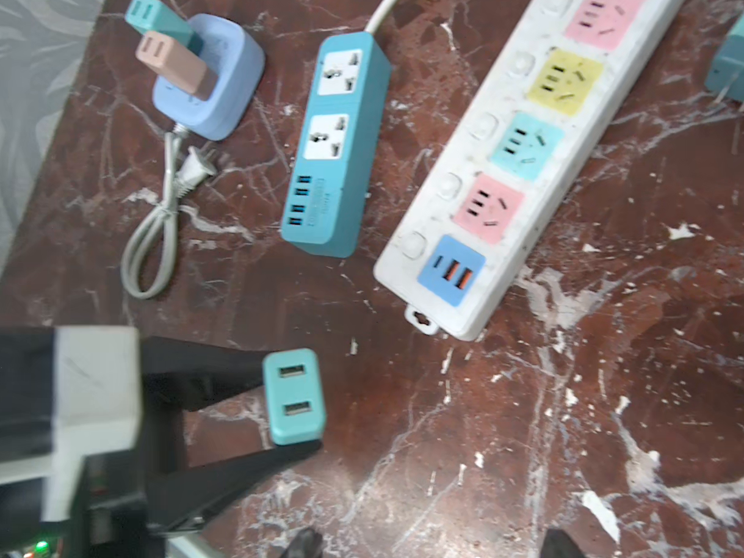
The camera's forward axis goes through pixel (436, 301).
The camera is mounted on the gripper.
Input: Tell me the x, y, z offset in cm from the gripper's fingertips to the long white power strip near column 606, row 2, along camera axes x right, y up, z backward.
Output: (11.0, 22.5, -15.5)
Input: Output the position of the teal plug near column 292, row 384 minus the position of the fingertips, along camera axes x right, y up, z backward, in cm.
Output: (-6.5, 1.7, -11.2)
